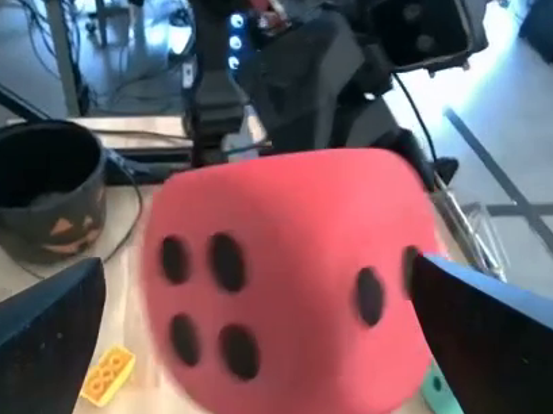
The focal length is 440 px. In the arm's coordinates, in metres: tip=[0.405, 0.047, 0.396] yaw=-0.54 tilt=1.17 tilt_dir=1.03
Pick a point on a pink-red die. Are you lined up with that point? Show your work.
Pink-red die: at (290, 302)
Going straight down, the gripper lands at: (264, 319)
Error right in the image ≈ 0.006 m
Error up in the image ≈ 0.001 m
Image right, in the arm's axes = (cos(yaw), sin(yaw)) = (cos(-0.54), sin(-0.54)) = (0.858, -0.514)
Image up, in the arm's axes = (-sin(yaw), cos(yaw)) = (0.514, 0.858)
Move = error right · image right + error up · image up = 0.006 · (0.858, -0.514) + 0.001 · (0.514, 0.858) = (0.006, -0.002) m
Target = tip + move = (0.405, 0.047) + (0.006, -0.002) = (0.411, 0.045) m
Distance to move = √(0.006² + (-0.002)²) = 0.006 m
Lined up (within 0.02 m)? 0.006 < 0.02, so yes
